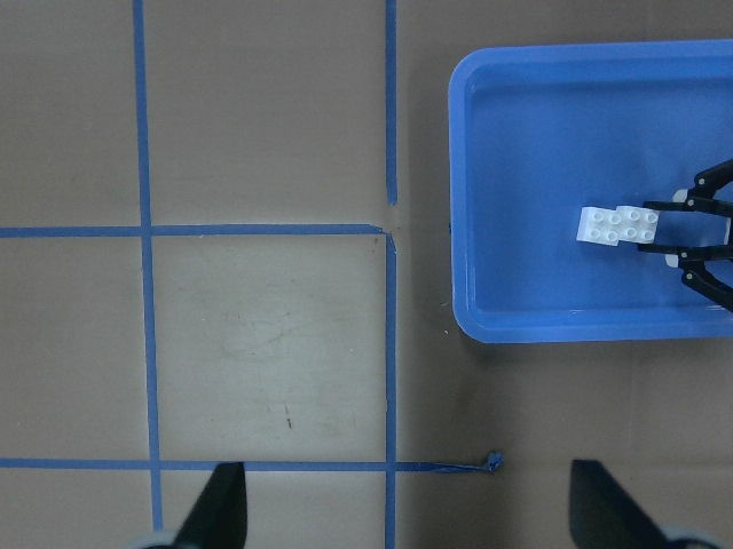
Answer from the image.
### Is the target, the tray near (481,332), left or right of where the fingers are?
Right

### How far does the arm still need to advance before the fingertips are even with the tray? Use inches.
12.9in

